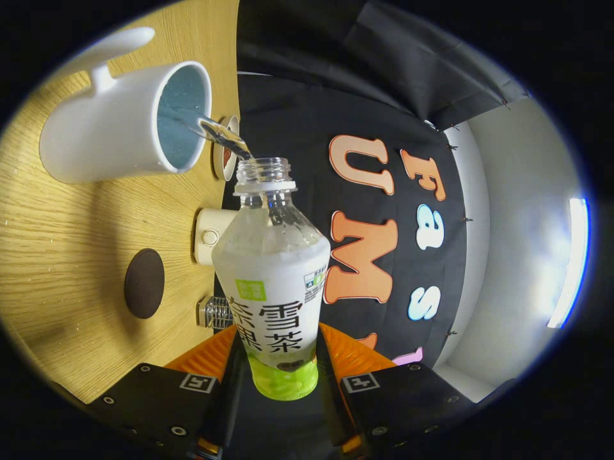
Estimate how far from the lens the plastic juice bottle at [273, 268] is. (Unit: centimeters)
7.9 centimeters

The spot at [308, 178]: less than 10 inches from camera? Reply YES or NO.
NO

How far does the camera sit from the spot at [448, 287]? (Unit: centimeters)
90.7 centimeters

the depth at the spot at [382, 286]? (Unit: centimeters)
73.2 centimeters

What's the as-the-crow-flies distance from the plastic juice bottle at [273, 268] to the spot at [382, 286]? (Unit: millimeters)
753 millimeters

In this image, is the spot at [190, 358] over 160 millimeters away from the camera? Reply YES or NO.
NO

